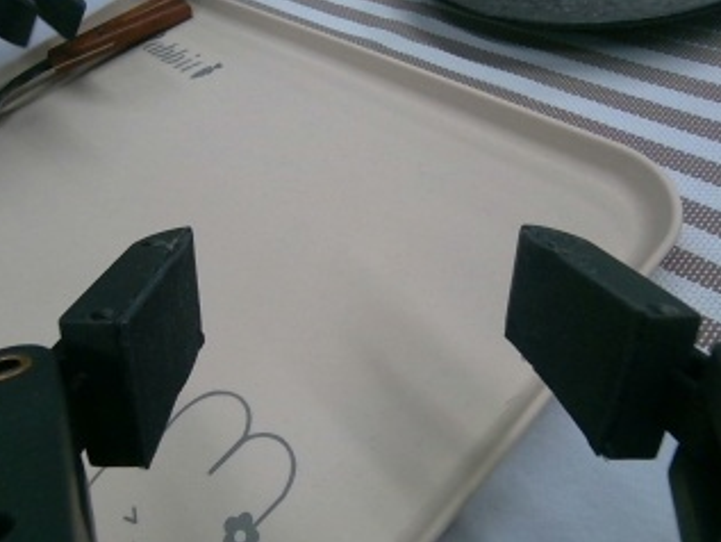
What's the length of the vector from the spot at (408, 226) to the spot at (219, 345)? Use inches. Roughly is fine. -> about 3 inches
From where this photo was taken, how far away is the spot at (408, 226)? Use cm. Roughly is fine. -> about 20 centimetres
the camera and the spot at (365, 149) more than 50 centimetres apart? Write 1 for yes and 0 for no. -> 0
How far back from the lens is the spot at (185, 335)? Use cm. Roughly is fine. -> about 9 centimetres
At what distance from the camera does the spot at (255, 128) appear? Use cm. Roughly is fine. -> about 25 centimetres
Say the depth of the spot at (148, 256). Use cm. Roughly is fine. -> about 9 centimetres
